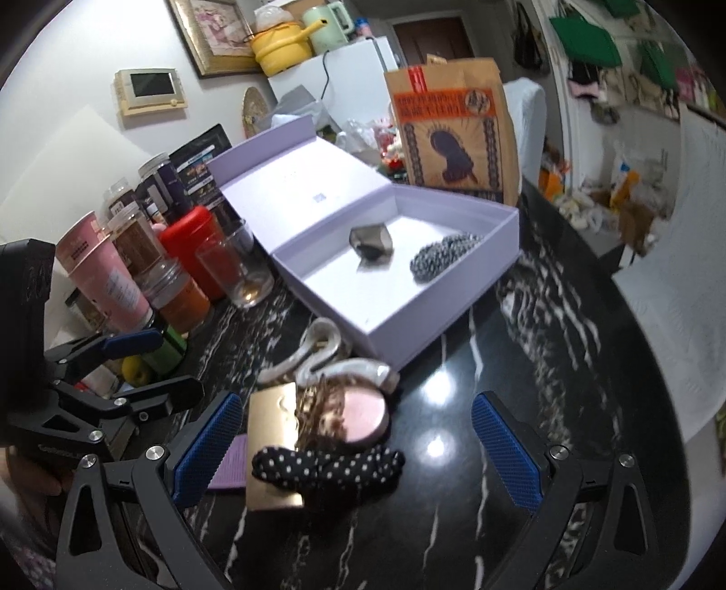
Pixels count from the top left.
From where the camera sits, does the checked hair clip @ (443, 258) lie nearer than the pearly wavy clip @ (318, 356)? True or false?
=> False.
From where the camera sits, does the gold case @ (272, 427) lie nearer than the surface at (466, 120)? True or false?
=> True.
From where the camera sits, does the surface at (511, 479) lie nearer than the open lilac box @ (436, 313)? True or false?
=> True.
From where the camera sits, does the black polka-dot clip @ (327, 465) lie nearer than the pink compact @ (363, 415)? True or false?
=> True.
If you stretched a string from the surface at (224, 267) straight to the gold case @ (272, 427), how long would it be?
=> 237 mm.
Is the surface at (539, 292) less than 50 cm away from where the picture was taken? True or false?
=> True.
